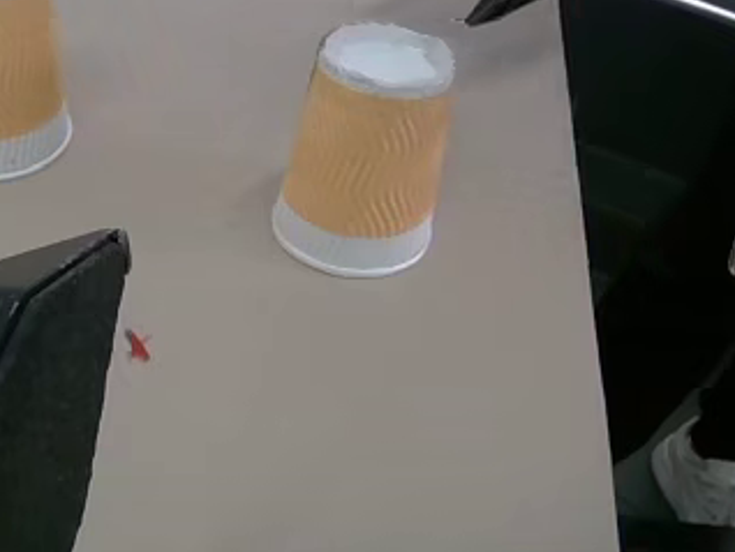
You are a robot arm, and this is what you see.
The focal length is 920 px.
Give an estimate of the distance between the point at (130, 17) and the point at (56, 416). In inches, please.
17.6 inches

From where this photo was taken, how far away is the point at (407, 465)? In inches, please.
11.9 inches

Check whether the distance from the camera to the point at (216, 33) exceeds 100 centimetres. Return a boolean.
false

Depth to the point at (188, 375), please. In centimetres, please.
31.4 centimetres

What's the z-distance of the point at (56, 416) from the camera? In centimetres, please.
8.0 centimetres

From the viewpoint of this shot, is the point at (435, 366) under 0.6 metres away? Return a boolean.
true

